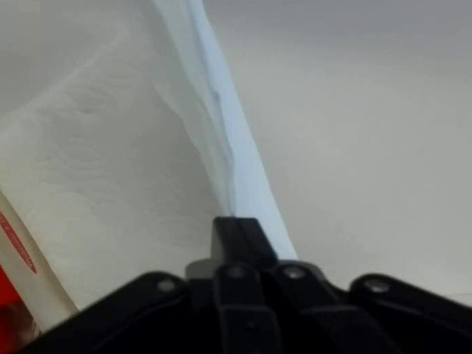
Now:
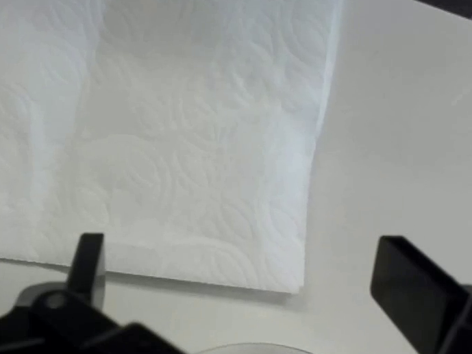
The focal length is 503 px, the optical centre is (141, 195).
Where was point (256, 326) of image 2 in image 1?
[430, 279]
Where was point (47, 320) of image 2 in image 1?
on the gripper
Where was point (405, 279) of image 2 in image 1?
on the gripper
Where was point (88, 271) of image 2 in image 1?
on the gripper
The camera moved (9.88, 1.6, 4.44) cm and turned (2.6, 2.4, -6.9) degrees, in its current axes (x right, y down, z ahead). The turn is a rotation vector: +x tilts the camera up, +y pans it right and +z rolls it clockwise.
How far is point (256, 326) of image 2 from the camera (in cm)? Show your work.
In image 1: (430, 279)
Lens distortion: small
Corrected for the turn = (430, 279) rotated by (-2.6, -2.4, 6.9) degrees = (392, 333)
Parallax in x = 392 - 256 = 136 px
Pixels from centre = 392 - 141 = 251 px
Depth = (focal length * move right - pixels from centre * move ahead) / parallax = (503 * 9.88 - 251 * 4.44) / 136 = (4969.64 - 1114.44) / 136 = 3855.2 / 136 = 28.3 cm
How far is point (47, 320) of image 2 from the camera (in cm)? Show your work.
In image 1: it moves with the camera, so can't triangulate
Depth: about 10.8 cm
